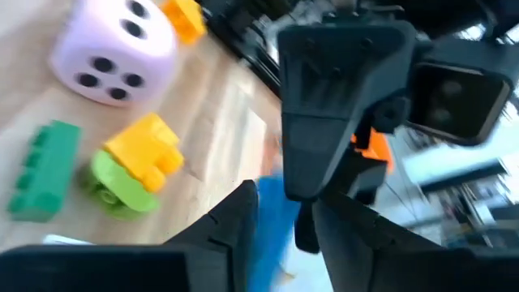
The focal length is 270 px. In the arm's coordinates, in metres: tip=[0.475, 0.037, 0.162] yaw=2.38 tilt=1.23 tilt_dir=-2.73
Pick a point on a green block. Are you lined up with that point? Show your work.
Green block: at (35, 205)
Spot straight below the gripper: (285, 191)
Gap right in the image ≈ -0.062 m
Gap up in the image ≈ 0.019 m (measured parallel to the ground, though from here the point appears below the landing spot)
Image right, in the arm's axes = (cos(yaw), sin(yaw)) = (cos(2.38), sin(2.38)) = (-0.724, 0.690)
Image up, in the arm's axes = (-sin(yaw), cos(yaw)) = (-0.690, -0.724)
Move = gap right · image right + gap up · image up = -0.062 · (-0.724, 0.690) + 0.019 · (-0.690, -0.724) = (0.032, -0.057) m
New position = tip + move = (0.475, 0.037) + (0.032, -0.057) = (0.507, -0.020) m
Distance to move = √(0.032² + (-0.057)²) = 0.065 m
Lined up (within 0.02 m)? 0.065 ≥ 0.02, so no
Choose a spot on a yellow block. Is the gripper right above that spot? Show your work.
Yellow block: at (141, 147)
Spot straight below the gripper: (285, 191)
Gap right in the image ≈ -0.017 m
Gap up in the image ≈ 0.090 m
Image right, in the arm's axes = (cos(yaw), sin(yaw)) = (cos(2.38), sin(2.38)) = (-0.724, 0.690)
Image up, in the arm's axes = (-sin(yaw), cos(yaw)) = (-0.690, -0.724)
Move = gap right · image right + gap up · image up = -0.017 · (-0.724, 0.690) + 0.090 · (-0.690, -0.724) = (-0.050, -0.077) m
New position = tip + move = (0.475, 0.037) + (-0.050, -0.077) = (0.425, -0.040) m
Distance to move = √((-0.050)² + (-0.077)²) = 0.092 m
Lined up (within 0.02 m)? 0.092 ≥ 0.02, so no
